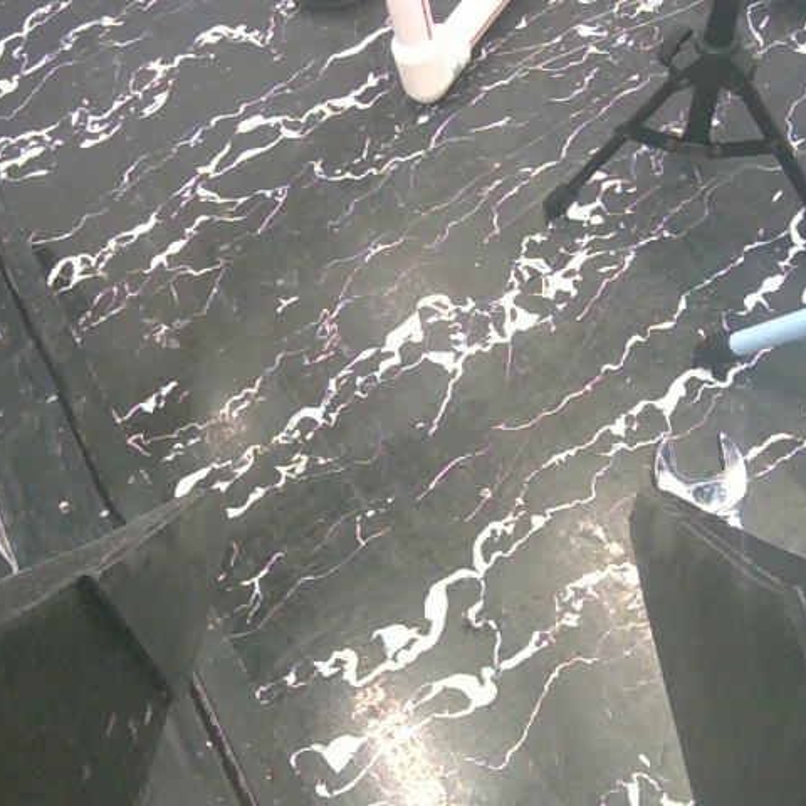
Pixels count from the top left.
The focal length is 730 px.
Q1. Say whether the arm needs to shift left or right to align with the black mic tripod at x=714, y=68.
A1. Right for the black mic tripod at x=714, y=68.

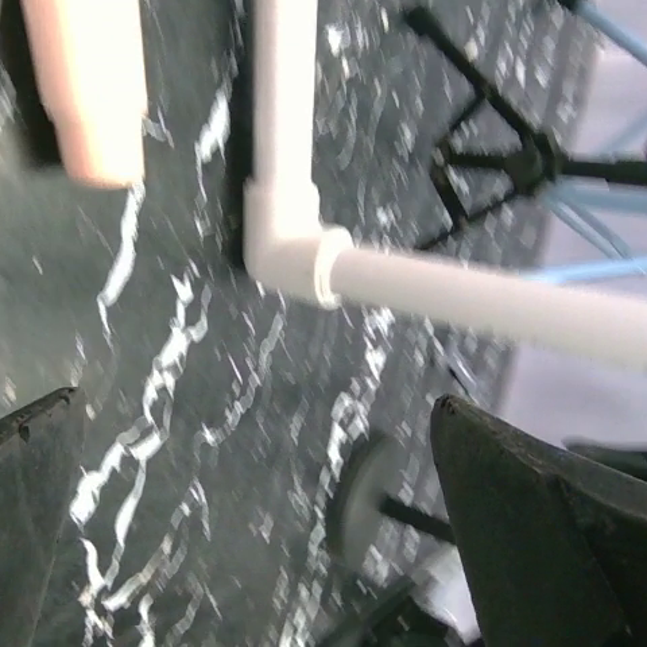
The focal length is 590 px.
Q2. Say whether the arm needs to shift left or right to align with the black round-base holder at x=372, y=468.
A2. Right for the black round-base holder at x=372, y=468.

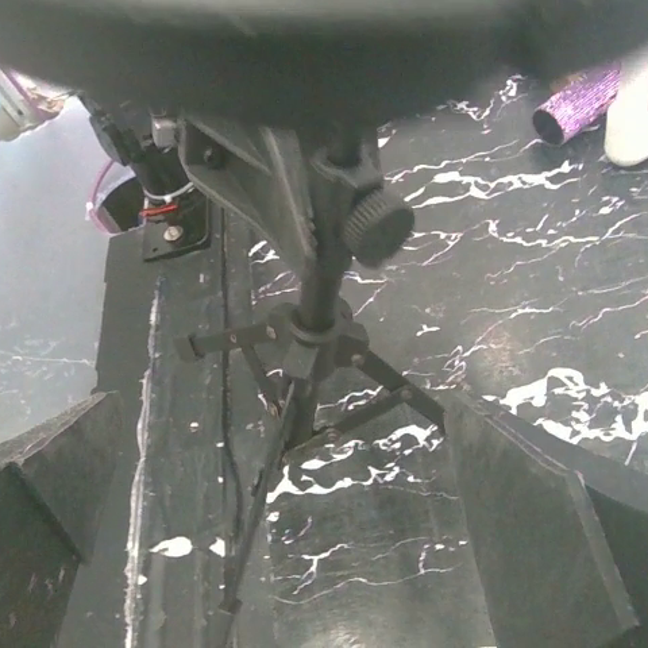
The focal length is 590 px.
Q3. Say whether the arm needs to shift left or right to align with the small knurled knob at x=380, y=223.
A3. Right for the small knurled knob at x=380, y=223.

